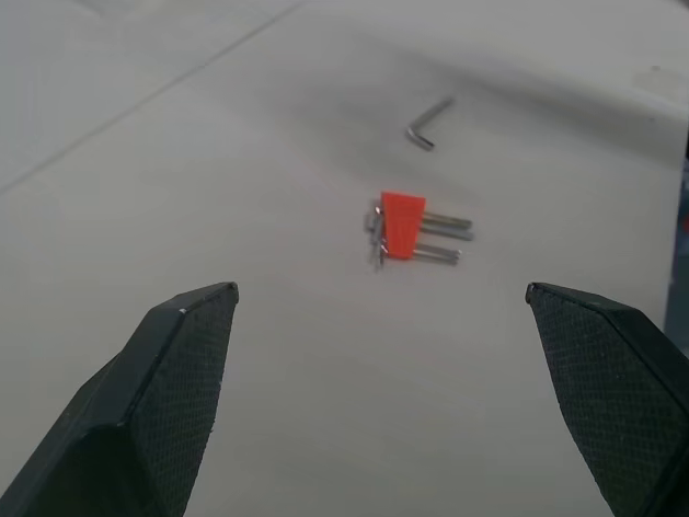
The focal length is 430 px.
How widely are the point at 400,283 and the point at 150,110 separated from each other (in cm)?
23.1

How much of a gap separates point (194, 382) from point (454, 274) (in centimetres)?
20.1

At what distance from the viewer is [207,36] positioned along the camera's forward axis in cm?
39.1

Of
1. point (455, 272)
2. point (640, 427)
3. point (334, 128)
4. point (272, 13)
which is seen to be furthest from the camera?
point (272, 13)

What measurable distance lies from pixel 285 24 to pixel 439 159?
0.22 m

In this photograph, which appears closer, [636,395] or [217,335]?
[636,395]

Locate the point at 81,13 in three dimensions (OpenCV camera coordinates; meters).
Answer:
(-0.244, -0.228, 0.398)

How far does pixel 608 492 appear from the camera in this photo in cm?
7.1

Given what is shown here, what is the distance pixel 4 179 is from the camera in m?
0.27

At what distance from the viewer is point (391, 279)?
24.8 cm

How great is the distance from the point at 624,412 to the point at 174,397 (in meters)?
0.07

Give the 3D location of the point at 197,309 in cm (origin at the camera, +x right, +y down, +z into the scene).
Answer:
(-2.7, 0.9, 7.9)

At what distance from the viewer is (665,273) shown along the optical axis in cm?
27.7

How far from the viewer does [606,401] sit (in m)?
0.07

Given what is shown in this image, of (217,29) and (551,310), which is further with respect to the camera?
(217,29)

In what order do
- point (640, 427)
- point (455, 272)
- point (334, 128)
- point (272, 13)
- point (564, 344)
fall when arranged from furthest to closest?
point (272, 13)
point (334, 128)
point (455, 272)
point (564, 344)
point (640, 427)

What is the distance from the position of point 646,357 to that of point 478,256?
0.20m

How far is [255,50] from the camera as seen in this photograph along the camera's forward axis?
383 mm

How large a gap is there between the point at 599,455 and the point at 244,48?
0.40m

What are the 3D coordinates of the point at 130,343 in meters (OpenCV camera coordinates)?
(-0.034, 0.014, 0.068)

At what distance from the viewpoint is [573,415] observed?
3.27 inches

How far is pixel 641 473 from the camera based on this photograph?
0.06 m

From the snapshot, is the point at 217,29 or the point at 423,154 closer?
the point at 423,154
